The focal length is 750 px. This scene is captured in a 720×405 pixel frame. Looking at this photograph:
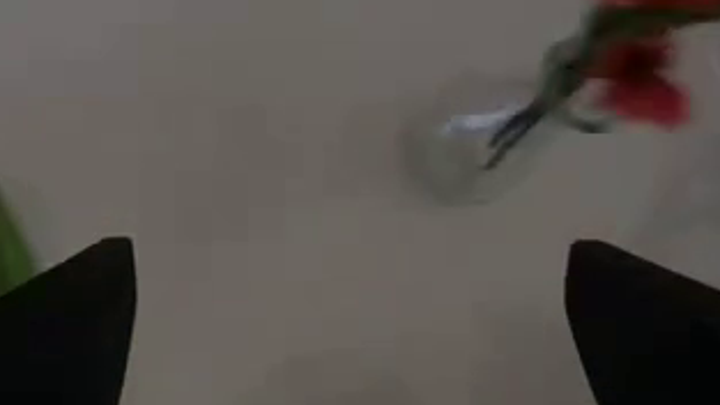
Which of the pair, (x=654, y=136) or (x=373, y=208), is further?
(x=654, y=136)

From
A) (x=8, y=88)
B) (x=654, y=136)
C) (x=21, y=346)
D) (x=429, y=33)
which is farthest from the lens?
(x=654, y=136)

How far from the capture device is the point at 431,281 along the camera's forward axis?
0.397 m

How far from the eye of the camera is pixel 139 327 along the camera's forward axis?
0.317m

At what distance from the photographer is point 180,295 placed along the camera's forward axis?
1.079 feet

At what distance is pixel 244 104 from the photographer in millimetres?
365

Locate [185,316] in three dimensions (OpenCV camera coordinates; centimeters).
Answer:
(-7.8, 5.0, 32.8)

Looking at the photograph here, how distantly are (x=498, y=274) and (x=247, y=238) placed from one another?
0.483ft

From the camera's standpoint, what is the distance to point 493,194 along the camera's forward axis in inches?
16.94

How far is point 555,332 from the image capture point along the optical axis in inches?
16.96

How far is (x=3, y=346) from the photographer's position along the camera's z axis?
0.069 metres

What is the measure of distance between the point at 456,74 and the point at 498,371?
0.548 ft

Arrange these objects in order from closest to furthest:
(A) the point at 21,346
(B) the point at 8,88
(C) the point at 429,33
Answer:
1. (A) the point at 21,346
2. (B) the point at 8,88
3. (C) the point at 429,33

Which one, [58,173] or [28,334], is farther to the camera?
[58,173]

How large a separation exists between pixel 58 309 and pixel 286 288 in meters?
0.278

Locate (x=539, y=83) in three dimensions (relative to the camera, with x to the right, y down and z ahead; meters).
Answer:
(0.111, -0.074, 0.472)

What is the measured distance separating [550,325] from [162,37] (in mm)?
261

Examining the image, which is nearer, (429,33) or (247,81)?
(247,81)

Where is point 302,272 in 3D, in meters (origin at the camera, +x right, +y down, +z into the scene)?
(-0.028, 0.033, 0.361)

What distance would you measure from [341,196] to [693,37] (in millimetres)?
334

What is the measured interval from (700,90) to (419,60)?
0.798ft

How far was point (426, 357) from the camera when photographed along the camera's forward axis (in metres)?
0.385

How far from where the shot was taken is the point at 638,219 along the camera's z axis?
1.594 ft
